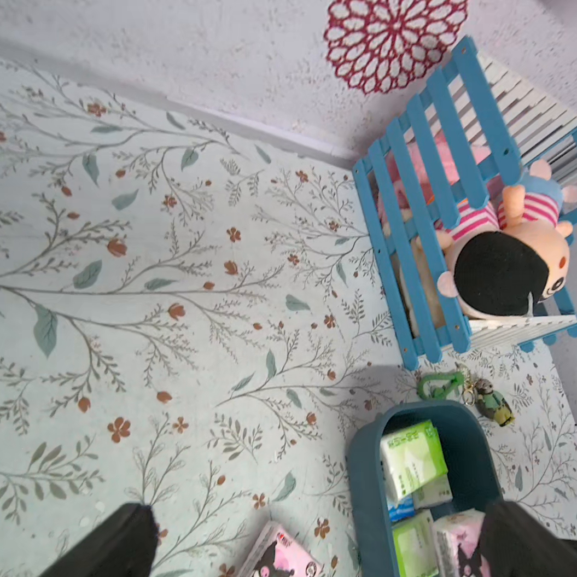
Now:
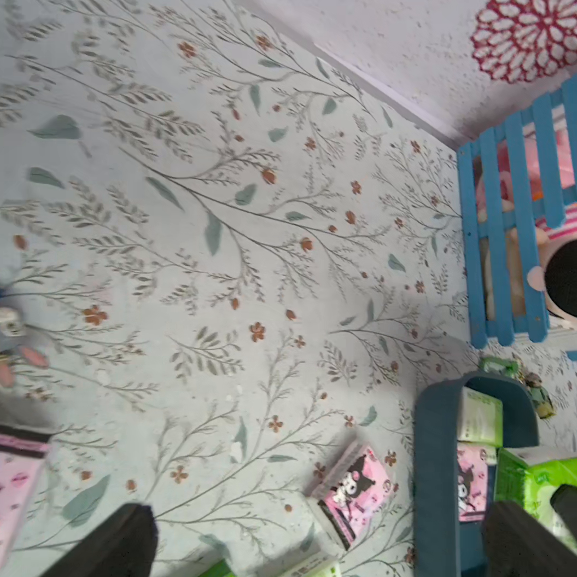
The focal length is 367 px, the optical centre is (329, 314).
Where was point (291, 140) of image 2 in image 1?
[143, 203]
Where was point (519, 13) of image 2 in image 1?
[365, 25]
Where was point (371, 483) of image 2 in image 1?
[288, 574]
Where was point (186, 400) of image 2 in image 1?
[22, 542]
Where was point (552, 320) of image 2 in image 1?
[473, 325]
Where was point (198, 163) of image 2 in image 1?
[18, 255]
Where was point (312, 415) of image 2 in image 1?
[207, 508]
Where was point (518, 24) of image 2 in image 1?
[369, 35]
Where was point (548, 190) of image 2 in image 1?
[438, 191]
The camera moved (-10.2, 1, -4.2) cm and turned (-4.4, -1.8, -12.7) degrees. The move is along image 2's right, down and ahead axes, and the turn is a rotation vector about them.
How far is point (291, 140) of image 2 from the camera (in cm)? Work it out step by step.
Match in image 1: (143, 203)
Lens distortion: small, but non-square pixels can throw off triangulation
Depth: about 40.5 cm
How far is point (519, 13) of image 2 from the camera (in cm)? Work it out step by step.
Match in image 1: (365, 25)
Lens distortion: small, but non-square pixels can throw off triangulation
Depth: about 44.3 cm
